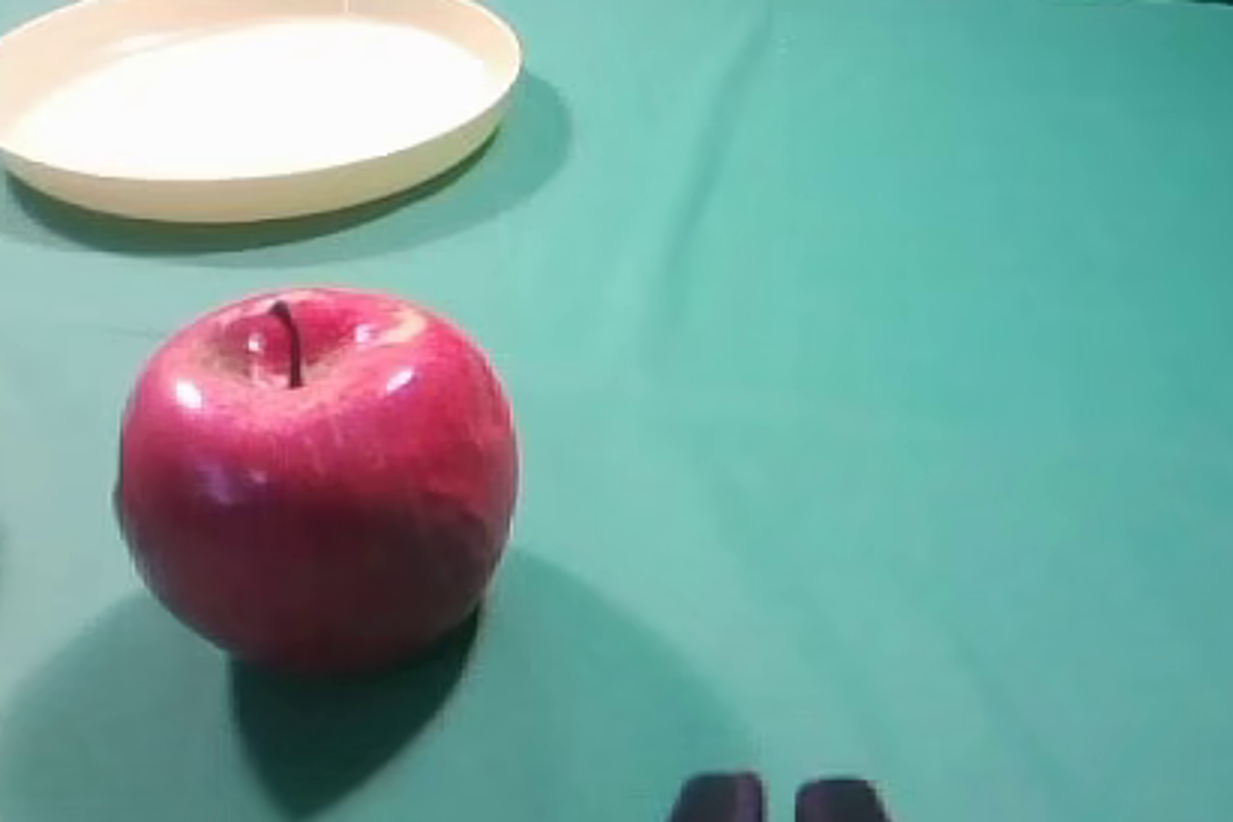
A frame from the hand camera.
**Question:** Edge to edge, how wide is the apple at <316, 478>? Answer in cm.
**Answer:** Around 7.6 cm

**Question:** What is the direct line distance between the yellow plate at <247, 94> and the apple at <316, 478>? Answer in cm.
**Answer:** Around 31.8 cm

**Question:** From the camera's point of view, which is nearer: the yellow plate at <247, 94> or the green cloth-covered table at <1162, 463>?
**Answer:** The green cloth-covered table

